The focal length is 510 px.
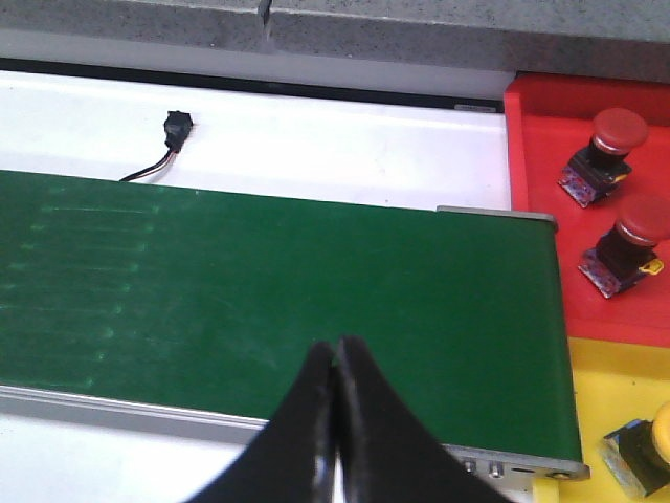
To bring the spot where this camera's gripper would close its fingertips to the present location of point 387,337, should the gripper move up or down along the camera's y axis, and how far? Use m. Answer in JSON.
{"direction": "down", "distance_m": 0.025}

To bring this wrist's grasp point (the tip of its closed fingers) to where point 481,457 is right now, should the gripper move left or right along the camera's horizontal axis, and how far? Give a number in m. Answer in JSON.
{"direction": "right", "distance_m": 0.072}

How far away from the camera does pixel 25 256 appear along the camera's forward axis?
330mm

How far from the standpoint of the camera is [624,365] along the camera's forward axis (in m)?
0.342

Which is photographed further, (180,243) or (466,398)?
(180,243)

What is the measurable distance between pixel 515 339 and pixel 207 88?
37.9cm

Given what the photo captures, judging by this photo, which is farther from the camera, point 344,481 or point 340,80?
point 340,80

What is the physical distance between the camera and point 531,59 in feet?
1.386

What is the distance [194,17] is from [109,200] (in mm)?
183

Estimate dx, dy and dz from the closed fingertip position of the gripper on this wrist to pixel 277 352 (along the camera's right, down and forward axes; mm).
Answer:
(-33, 32, 175)

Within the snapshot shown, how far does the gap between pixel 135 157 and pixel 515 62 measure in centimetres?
33.9

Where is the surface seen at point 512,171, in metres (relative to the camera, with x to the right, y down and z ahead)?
(0.143, -0.054, 0.411)

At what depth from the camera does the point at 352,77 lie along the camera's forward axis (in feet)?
1.594

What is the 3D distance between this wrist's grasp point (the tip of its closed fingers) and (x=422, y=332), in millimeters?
189

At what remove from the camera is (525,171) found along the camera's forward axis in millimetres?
409

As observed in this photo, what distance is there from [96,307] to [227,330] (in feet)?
0.266

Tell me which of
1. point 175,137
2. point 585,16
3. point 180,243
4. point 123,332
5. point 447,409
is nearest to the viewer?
point 447,409

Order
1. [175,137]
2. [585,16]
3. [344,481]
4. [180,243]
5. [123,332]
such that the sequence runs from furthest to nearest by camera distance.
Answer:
[175,137] > [585,16] > [180,243] > [123,332] > [344,481]

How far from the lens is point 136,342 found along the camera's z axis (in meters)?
0.297

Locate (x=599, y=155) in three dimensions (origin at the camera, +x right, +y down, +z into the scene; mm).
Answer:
(197, -62, 383)

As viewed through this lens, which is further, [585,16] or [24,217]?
[585,16]

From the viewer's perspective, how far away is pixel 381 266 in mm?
322

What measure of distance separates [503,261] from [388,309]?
0.261 ft

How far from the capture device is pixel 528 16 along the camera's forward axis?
1.349 feet

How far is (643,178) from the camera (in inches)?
17.20

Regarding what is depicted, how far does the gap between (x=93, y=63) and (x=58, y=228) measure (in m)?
0.252

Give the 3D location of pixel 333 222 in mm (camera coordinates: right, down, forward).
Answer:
(1, -11, 340)
